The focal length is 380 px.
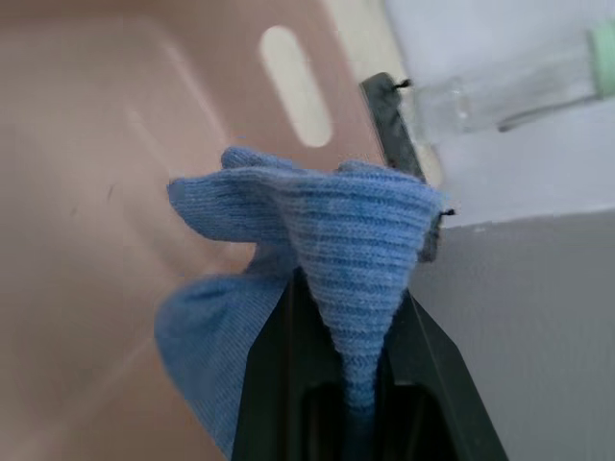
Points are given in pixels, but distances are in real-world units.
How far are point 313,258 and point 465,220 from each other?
606 millimetres

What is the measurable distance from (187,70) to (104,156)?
0.07m

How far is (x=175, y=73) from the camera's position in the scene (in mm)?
221

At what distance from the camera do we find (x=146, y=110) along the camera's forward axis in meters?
0.21

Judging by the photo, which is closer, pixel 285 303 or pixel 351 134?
pixel 285 303

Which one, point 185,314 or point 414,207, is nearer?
point 414,207

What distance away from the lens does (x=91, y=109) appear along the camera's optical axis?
0.608 ft

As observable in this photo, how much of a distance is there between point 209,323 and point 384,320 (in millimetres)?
61

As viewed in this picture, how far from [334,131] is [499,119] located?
0.31m

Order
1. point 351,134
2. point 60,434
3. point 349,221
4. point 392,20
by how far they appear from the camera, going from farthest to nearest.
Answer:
point 392,20 → point 351,134 → point 60,434 → point 349,221

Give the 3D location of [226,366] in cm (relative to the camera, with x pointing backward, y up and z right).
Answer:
(-9.5, -3.5, -2.1)

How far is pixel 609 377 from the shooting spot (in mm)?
331

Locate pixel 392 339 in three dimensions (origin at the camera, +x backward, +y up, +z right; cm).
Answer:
(-6.1, -1.8, 1.4)

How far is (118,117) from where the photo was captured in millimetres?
196

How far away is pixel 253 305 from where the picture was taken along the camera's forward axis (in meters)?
0.10

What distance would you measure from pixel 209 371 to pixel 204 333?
0.01 meters

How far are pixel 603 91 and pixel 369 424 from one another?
449 mm

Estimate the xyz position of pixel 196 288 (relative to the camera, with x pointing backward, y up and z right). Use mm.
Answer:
(-117, -18, -35)

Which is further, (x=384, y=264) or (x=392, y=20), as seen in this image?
(x=392, y=20)

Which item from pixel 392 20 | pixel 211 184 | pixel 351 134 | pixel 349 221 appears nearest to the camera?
pixel 349 221

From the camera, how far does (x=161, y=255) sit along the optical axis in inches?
8.05

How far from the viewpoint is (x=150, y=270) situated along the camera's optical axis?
0.651 ft

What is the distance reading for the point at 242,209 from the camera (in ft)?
0.31
